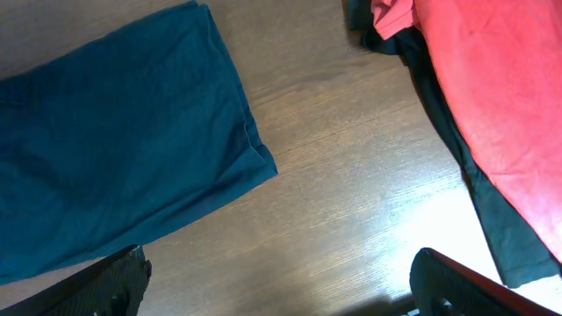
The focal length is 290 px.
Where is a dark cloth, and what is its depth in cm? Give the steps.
Position in the image: (133, 150)
Edges: (65, 55), (146, 243)
Apparent size = sqrt((146 - 65)^2 + (243 - 55)^2) = 205 px
Physical size ≈ 29.4 cm
Depth = focal length * physical size / apparent size = 290 * 29.4 / 205 = 41.6 cm
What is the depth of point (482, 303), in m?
0.06
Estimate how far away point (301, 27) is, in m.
0.40
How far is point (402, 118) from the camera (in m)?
0.39
